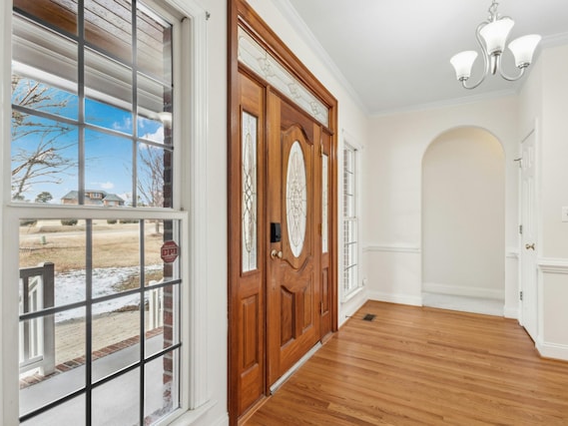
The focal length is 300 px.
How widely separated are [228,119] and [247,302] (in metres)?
1.12

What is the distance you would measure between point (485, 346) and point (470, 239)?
7.50 feet

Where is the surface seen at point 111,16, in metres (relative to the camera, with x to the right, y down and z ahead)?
(-0.68, -0.78, 1.20)

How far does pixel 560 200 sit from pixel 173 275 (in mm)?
3256

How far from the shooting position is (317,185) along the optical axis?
2.92 meters

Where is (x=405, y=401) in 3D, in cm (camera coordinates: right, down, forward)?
(82, 127, 205)

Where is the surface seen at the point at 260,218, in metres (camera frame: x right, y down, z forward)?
(-0.16, 0.04, 2.05)

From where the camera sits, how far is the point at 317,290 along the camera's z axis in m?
2.93

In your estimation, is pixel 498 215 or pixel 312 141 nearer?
pixel 312 141

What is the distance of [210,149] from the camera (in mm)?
1585

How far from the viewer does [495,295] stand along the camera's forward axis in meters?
4.62

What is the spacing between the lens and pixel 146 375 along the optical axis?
4.28 feet

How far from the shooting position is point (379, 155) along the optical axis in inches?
180

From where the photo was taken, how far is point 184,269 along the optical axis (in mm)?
1450

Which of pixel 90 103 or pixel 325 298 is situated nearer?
pixel 90 103

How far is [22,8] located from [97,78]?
264mm

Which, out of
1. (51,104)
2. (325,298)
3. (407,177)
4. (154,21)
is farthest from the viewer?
(407,177)

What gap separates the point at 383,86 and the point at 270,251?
2.71 m

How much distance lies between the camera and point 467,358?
267cm

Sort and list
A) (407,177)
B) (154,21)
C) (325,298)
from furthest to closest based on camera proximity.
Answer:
(407,177) > (325,298) > (154,21)

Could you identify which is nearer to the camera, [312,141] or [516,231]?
[312,141]

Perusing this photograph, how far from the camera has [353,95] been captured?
3.89 meters

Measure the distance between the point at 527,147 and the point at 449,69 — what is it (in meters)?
1.20
